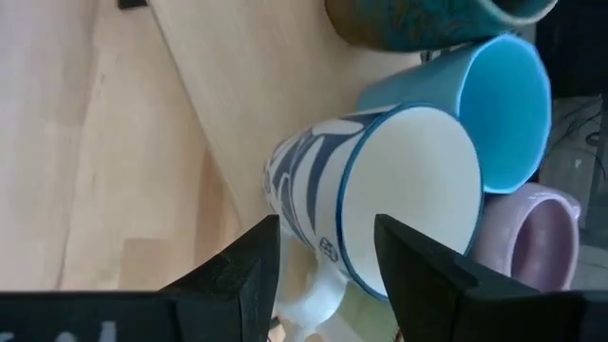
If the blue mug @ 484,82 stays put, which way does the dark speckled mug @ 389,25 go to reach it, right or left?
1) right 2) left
1
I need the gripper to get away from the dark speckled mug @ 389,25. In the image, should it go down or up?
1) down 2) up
1
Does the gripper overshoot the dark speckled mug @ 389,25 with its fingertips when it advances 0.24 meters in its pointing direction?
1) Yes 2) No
1
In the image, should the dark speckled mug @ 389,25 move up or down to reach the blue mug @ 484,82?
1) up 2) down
2
